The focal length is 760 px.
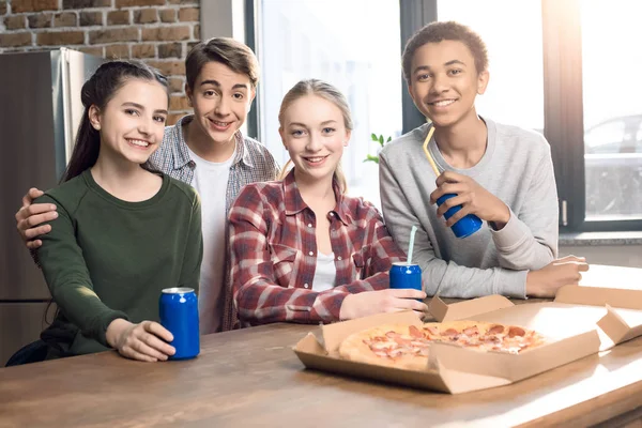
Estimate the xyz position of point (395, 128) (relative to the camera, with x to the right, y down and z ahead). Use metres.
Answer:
(0.39, -0.44, 3.96)

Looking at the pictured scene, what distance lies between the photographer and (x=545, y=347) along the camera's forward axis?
1205mm

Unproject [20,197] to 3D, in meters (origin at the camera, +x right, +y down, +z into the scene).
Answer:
(-1.33, -0.07, 3.37)

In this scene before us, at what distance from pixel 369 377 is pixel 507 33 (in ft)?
9.83

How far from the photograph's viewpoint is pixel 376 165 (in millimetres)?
4023

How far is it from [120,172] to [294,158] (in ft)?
1.45

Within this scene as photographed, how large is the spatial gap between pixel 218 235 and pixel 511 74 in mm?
2135

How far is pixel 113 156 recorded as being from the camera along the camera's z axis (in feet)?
6.19

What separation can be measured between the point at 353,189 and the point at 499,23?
1.12 metres

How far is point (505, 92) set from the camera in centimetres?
385

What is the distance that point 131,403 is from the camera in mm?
1111

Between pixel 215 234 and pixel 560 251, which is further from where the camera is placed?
pixel 560 251

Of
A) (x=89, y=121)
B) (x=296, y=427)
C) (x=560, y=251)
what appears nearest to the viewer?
(x=296, y=427)

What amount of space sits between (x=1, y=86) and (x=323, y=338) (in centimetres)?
261

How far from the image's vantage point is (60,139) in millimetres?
3316

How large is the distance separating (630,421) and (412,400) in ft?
1.21

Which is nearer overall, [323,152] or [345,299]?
[345,299]

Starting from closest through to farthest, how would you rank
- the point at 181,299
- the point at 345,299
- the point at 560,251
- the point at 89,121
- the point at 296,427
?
the point at 296,427, the point at 181,299, the point at 345,299, the point at 89,121, the point at 560,251

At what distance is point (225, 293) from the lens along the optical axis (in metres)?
2.28

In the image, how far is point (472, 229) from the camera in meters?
1.73

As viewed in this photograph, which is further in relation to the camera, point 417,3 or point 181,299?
point 417,3

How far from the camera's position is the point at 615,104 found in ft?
12.3

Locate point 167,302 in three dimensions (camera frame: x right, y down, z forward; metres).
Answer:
(-0.28, 0.16, 1.36)
